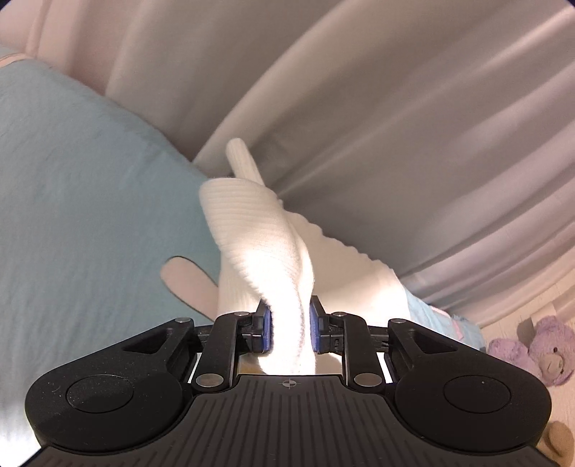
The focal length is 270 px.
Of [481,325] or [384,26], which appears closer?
[384,26]

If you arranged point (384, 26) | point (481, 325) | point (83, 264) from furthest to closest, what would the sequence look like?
1. point (481, 325)
2. point (384, 26)
3. point (83, 264)

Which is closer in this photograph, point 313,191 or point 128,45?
point 128,45

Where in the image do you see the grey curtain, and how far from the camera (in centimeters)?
[395,126], 30.8 centimeters

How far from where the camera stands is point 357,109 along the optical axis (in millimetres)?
296

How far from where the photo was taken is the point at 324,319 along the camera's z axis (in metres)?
0.102

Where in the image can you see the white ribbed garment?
(259, 237)

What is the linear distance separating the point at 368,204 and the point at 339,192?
0.057m

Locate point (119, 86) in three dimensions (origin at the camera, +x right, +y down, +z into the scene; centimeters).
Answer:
(-21.3, -18.7, 24.4)

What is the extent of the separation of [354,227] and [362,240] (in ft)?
0.129

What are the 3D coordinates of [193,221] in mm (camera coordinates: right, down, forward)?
(-91, -13, 243)

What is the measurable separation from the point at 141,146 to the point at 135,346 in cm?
24.8

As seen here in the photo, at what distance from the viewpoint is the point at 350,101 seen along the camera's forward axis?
0.288m

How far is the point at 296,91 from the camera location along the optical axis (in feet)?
0.841

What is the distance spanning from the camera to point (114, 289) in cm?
16.1

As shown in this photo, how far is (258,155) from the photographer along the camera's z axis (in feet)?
1.169

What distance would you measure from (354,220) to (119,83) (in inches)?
16.49

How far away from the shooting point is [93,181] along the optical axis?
0.188 m

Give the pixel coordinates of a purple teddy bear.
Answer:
(539,352)

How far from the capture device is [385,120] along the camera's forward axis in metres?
0.305
